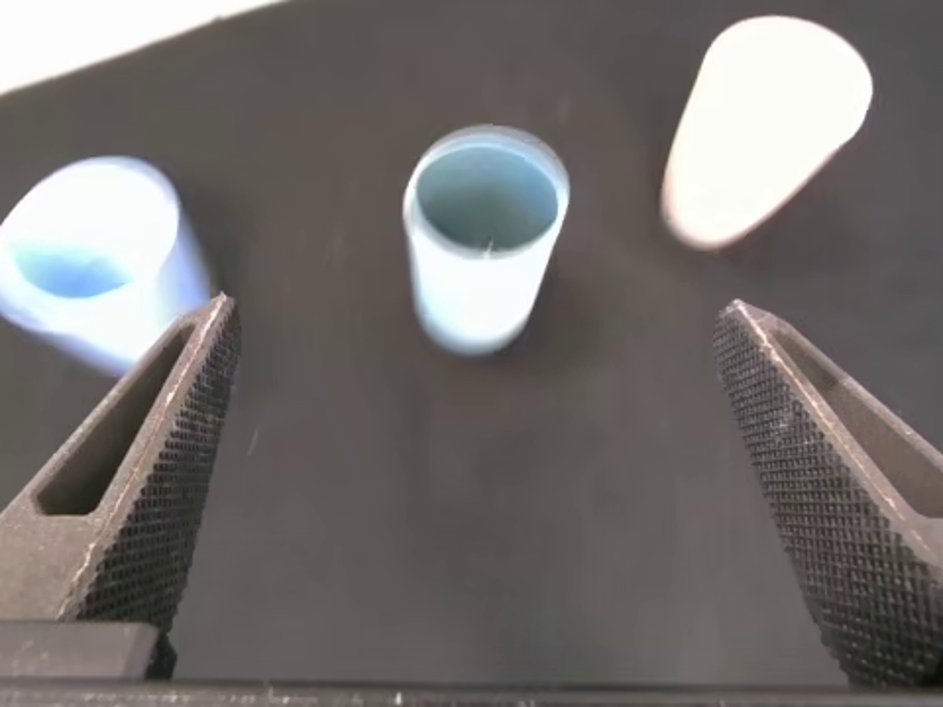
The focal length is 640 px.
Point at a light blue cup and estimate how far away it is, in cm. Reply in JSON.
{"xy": [87, 266], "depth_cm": 31.8}
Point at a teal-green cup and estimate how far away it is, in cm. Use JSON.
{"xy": [480, 236], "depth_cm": 34.9}
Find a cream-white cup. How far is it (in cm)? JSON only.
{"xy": [765, 128], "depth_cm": 29.5}
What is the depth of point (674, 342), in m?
0.354
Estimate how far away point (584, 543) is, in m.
0.312
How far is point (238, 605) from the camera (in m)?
0.308
